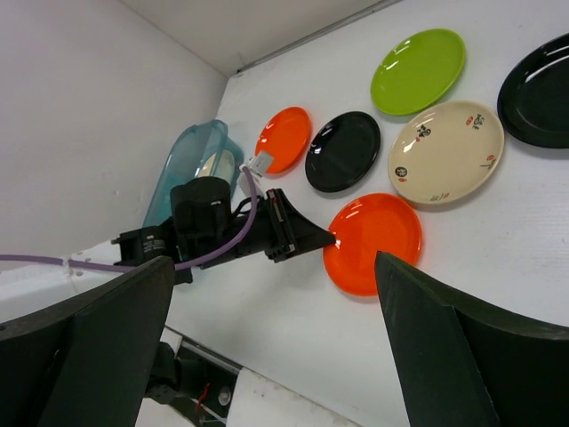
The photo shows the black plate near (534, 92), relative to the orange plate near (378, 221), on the right.
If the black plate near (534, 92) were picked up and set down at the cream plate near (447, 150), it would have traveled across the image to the left.
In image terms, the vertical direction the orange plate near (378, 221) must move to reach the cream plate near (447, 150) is up.
